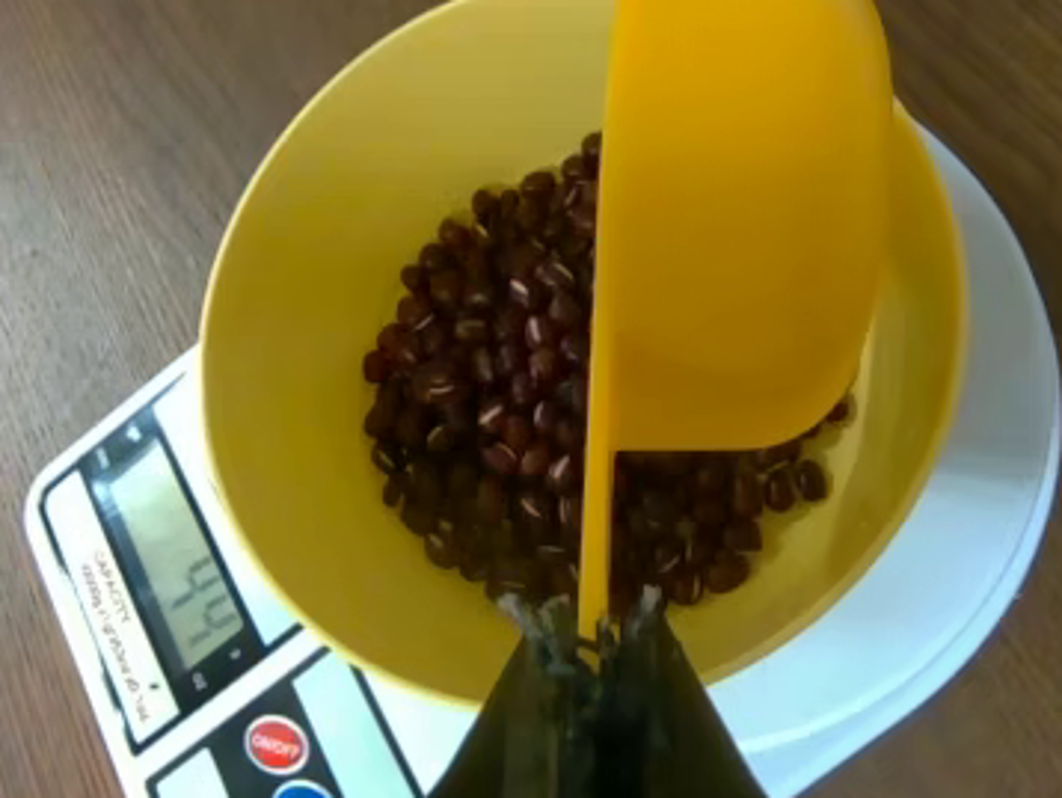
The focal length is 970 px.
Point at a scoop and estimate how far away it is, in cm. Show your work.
Pixel: (749, 63)
Endpoints: (597, 277), (875, 293)
Size in pixels = √((875 - 597)² + (293 - 277)²) = 278 px
Actual size ≈ 3.4 cm
Depth = focal length · actual size / size in pixels = 970 · 3.4 / 278 = 11.9 cm
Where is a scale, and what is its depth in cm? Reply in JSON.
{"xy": [259, 737], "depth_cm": 19.8}
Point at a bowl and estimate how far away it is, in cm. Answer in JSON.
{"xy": [458, 105], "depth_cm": 18.2}
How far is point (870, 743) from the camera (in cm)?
19.4
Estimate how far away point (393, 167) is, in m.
0.183
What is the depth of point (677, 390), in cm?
11.6
